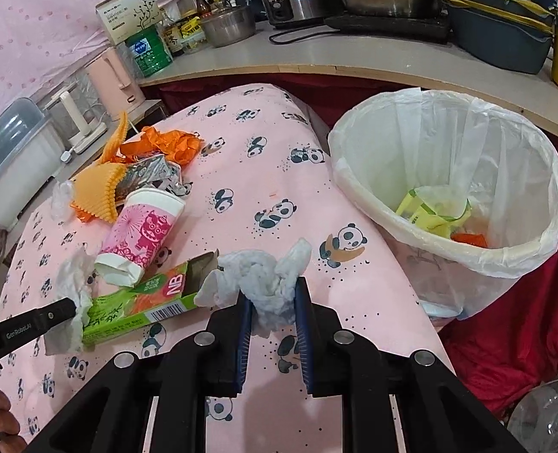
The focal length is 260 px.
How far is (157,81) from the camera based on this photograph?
0.683 metres

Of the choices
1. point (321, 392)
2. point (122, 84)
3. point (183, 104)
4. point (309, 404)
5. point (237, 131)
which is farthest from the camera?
point (183, 104)

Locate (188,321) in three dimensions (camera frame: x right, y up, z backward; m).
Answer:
(-0.068, -0.072, -0.184)

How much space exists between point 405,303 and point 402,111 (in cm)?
25.3

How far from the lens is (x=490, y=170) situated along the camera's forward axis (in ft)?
0.864

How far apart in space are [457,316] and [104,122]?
99.5cm

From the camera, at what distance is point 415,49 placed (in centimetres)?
34.7

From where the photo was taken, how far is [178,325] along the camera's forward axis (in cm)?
18.4

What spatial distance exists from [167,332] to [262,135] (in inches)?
9.31

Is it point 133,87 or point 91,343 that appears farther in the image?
point 133,87

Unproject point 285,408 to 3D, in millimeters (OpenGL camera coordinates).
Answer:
(4, -105, -128)

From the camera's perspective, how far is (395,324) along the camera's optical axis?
141 millimetres

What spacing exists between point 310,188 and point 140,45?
2.960ft

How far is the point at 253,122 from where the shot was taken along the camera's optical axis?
33.2 cm

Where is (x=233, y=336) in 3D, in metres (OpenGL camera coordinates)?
(-0.015, -0.036, -0.081)

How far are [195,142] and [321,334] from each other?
31.3 cm

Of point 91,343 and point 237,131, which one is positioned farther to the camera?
point 237,131

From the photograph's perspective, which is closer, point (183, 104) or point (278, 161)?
point (278, 161)

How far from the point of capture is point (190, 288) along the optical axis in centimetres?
16.6

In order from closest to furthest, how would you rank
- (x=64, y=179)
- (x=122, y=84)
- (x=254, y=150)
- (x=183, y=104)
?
1. (x=254, y=150)
2. (x=64, y=179)
3. (x=122, y=84)
4. (x=183, y=104)

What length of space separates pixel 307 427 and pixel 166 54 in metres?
1.074

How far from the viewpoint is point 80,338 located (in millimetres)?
173

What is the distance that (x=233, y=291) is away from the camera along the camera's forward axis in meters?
0.132
